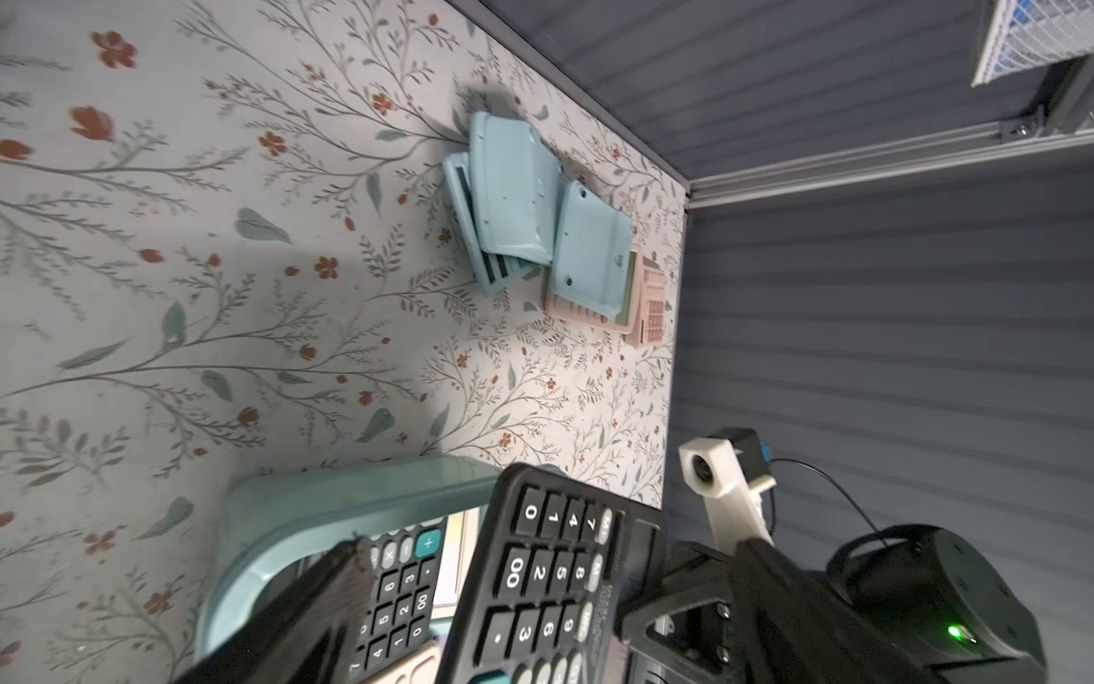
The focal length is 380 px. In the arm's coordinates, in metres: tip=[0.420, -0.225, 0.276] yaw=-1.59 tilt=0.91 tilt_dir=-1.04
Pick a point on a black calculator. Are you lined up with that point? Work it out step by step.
Black calculator: at (571, 545)
Spot straight below the gripper: (275, 409)
Error right in the picture: about 0.068 m
Error up in the picture: about -0.041 m
Picture right, in the arm's axes = (cos(yaw), sin(yaw)) = (cos(-1.59), sin(-1.59)) = (-0.019, -1.000)
Picture up, in the arm's axes = (-sin(yaw), cos(yaw)) = (1.000, -0.019)
Move = error right * picture right + error up * picture up = 0.068 * (-0.019, -1.000) + (-0.041) * (1.000, -0.019) = (-0.042, -0.067) m
Goal = tip + move = (0.420, -0.225) + (-0.042, -0.067) = (0.378, -0.292) m
Length of the move = sqrt((-0.042)^2 + (-0.067)^2) = 0.079 m
Lined up (within 0.02 m)? 0.079 >= 0.02, so no
